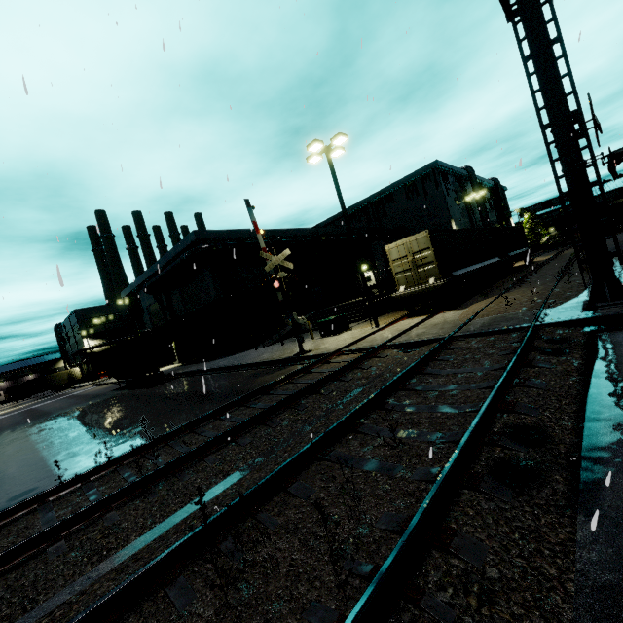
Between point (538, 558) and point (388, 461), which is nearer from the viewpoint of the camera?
point (538, 558)

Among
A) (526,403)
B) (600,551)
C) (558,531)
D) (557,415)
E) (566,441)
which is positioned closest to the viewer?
(600,551)

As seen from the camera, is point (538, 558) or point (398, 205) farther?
point (398, 205)

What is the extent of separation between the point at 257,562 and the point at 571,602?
97.5 inches

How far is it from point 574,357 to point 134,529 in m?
7.77

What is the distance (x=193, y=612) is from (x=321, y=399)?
511 cm

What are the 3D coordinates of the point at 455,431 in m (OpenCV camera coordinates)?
(1.95, 1.64, 4.24)

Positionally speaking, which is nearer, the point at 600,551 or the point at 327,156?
the point at 600,551

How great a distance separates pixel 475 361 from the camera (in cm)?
696

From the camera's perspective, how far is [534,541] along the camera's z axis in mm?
2461

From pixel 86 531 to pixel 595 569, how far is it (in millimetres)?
5832

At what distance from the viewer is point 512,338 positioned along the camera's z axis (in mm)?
7812

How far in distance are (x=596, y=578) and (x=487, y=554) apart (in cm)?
65

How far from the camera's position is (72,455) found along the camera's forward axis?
31.1ft

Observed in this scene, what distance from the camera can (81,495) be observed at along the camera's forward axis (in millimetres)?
5855

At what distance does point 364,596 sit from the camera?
2104mm

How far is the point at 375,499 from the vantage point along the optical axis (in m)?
3.41

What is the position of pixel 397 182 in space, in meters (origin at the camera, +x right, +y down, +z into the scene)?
(12.07, -18.08, 43.66)

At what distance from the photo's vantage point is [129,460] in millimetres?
7016

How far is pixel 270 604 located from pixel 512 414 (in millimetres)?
3703

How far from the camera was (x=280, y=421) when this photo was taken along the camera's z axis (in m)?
6.82

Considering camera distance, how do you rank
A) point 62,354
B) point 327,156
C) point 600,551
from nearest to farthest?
1. point 600,551
2. point 327,156
3. point 62,354

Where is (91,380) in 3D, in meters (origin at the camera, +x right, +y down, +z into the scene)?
(-48.14, 15.05, 68.31)
